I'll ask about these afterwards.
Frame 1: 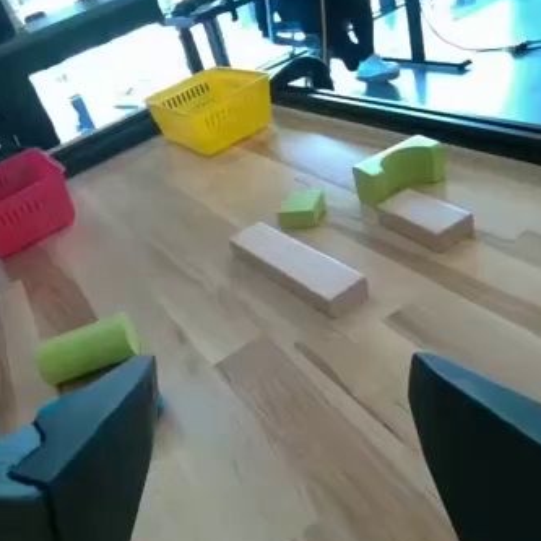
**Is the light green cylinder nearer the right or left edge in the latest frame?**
Left.

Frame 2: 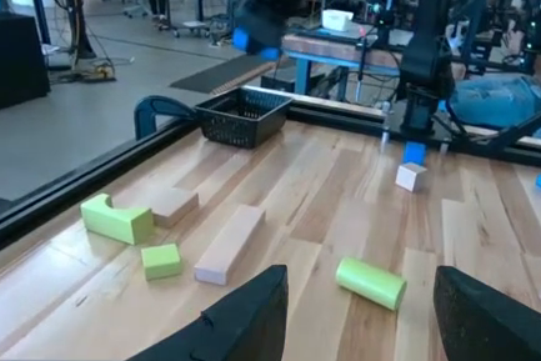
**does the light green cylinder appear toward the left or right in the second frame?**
Right.

